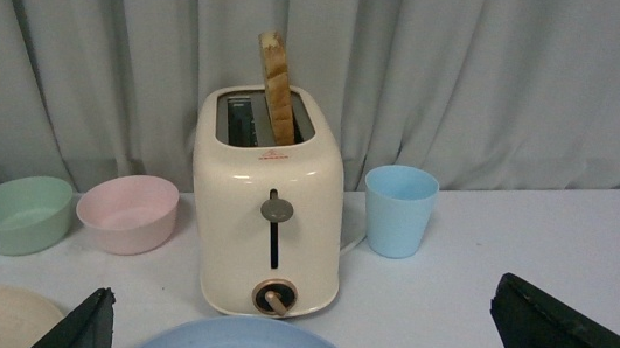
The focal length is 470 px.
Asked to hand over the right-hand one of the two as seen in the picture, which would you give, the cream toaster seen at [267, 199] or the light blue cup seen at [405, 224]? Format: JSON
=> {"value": "the light blue cup"}
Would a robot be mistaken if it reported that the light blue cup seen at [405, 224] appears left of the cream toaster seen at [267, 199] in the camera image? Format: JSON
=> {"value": "yes"}
